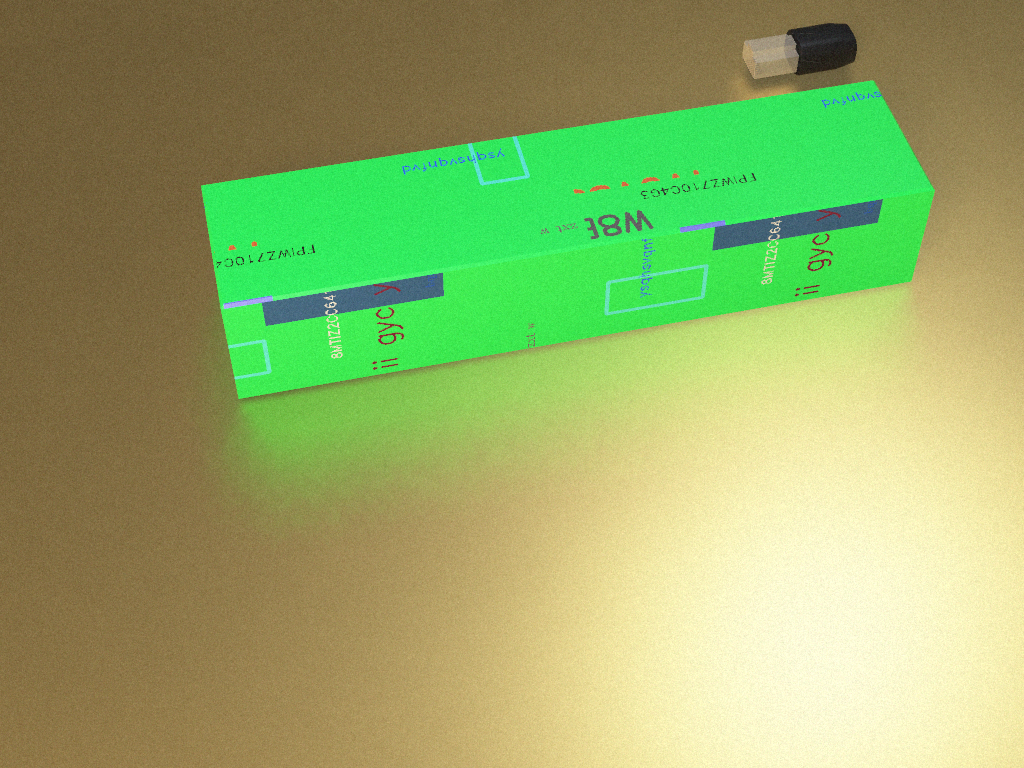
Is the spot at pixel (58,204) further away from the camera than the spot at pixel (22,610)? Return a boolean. true
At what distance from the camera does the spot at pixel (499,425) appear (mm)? I'd say 468 millimeters.
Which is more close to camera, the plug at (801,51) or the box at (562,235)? I'd say the box.
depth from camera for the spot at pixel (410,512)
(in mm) Depth: 449 millimeters.
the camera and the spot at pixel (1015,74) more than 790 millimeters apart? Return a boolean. false
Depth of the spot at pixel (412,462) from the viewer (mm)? Depth: 460 millimeters.
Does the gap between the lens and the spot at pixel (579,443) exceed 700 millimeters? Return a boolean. false
